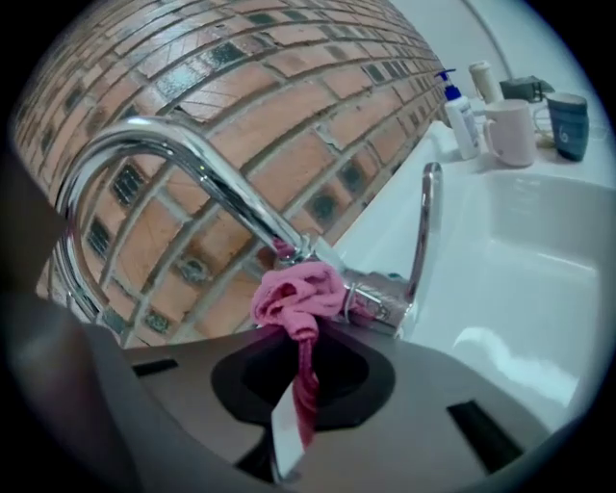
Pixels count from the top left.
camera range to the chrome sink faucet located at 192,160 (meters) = 0.060
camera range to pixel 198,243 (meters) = 0.132
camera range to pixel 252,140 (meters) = 0.131
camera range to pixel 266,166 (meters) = 0.144
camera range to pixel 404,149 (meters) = 0.226
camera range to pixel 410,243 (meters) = 0.170
